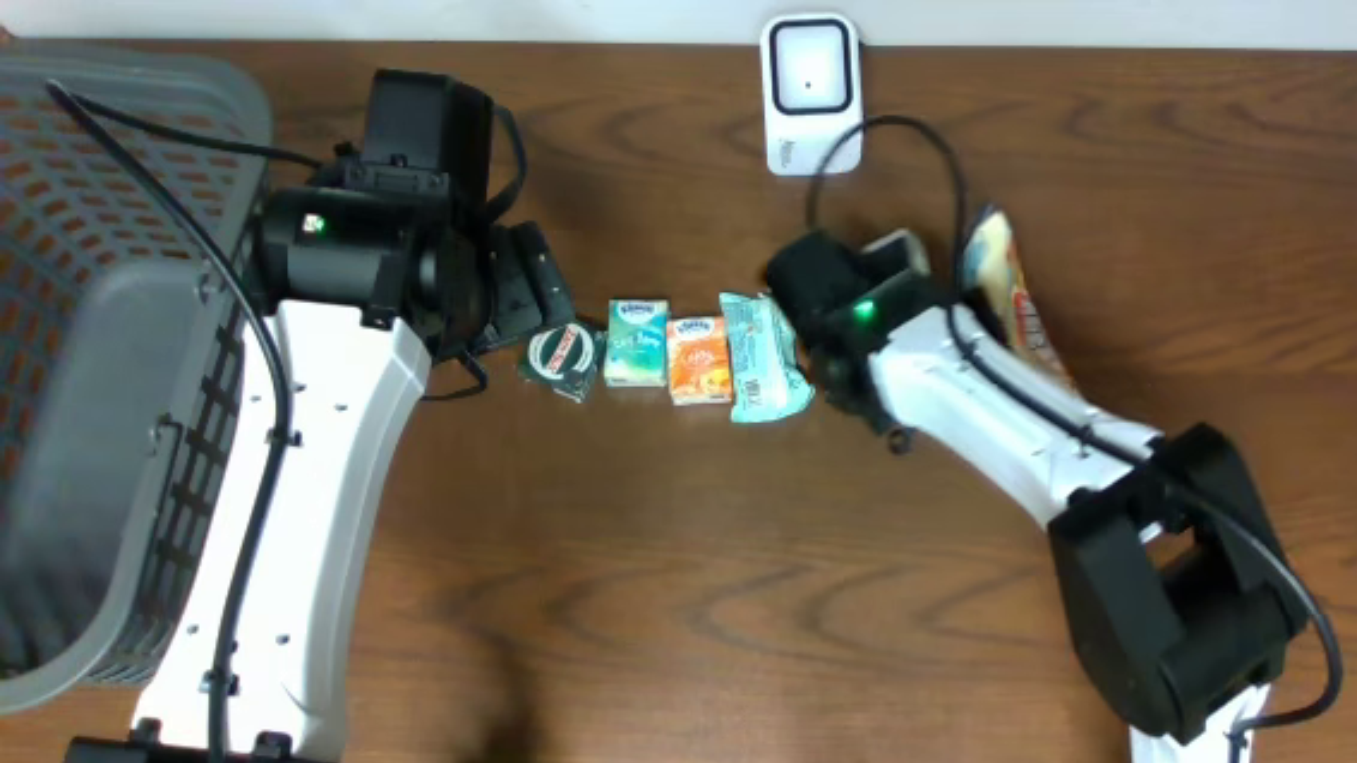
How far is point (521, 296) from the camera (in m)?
0.649
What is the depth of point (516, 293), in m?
0.649
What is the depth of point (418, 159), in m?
0.521
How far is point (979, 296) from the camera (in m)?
0.818
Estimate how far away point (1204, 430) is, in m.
0.502
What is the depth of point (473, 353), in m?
0.652
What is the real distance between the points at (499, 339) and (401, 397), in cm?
18.0
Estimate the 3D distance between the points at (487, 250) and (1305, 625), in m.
0.481
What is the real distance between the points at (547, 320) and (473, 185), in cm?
13.2
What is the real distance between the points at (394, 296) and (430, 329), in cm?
4.2
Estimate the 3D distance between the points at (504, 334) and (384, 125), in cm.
15.7
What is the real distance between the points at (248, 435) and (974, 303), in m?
0.538
